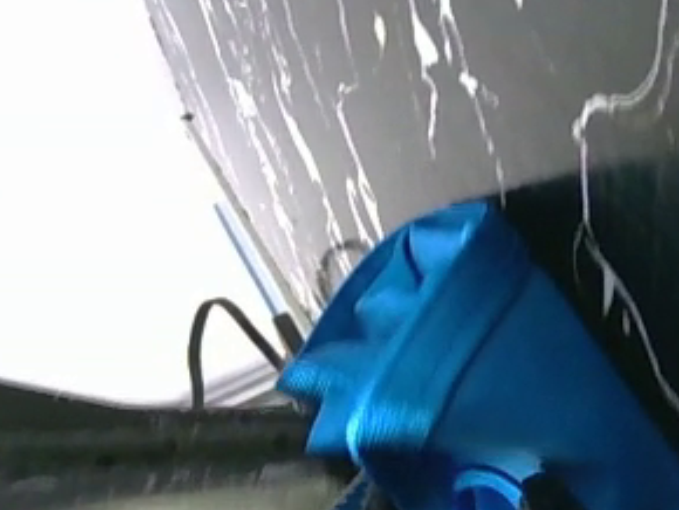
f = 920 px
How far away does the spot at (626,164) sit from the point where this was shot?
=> Approx. 99 millimeters.
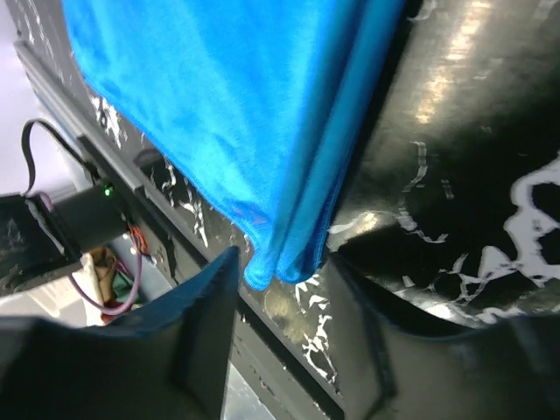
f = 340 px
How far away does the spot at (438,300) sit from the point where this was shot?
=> Approx. 117 millimeters.
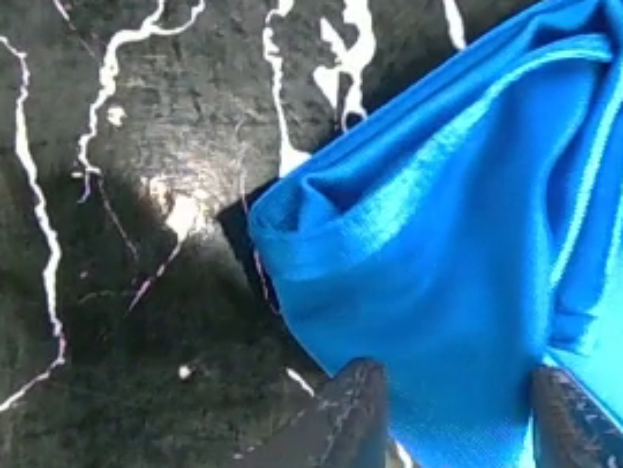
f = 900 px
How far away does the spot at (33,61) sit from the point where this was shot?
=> Approx. 143 millimeters.
